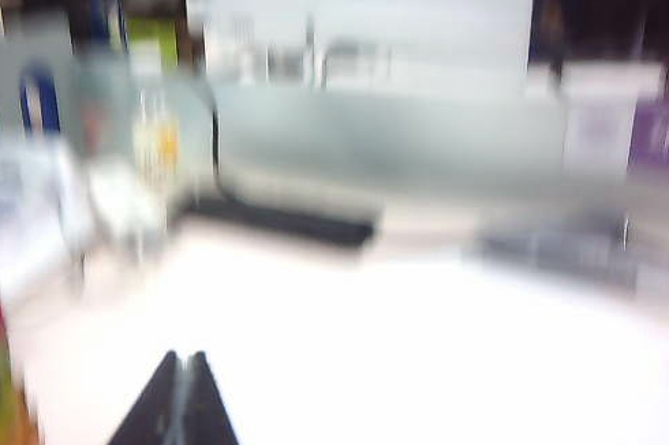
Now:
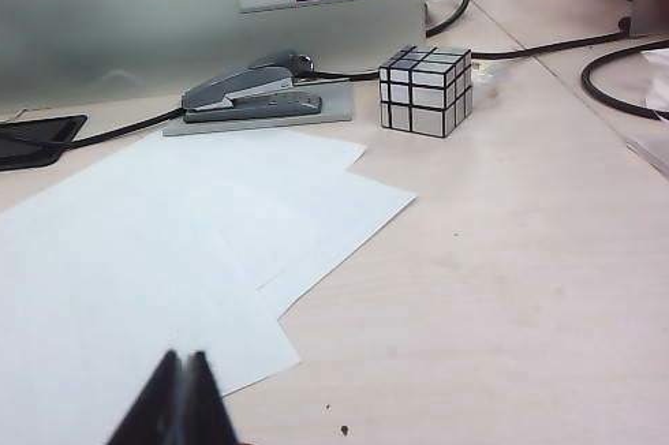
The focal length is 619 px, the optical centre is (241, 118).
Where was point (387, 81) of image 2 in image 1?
out of view
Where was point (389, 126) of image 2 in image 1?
out of view
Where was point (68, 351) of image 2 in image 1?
out of view
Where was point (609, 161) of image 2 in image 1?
out of view
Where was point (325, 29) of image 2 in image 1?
[652, 201]
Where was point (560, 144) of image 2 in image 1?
out of view
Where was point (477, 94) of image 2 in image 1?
out of view
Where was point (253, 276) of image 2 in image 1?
out of view
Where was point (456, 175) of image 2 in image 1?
out of view
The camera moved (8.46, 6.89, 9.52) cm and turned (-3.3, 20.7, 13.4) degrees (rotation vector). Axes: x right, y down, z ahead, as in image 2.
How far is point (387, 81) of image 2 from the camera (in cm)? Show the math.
Match in image 1: out of view, so can't triangulate
Estimated depth ≈ 53.2 cm
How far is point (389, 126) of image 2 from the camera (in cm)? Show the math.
Match in image 1: out of view, so can't triangulate
Estimated depth ≈ 54.6 cm
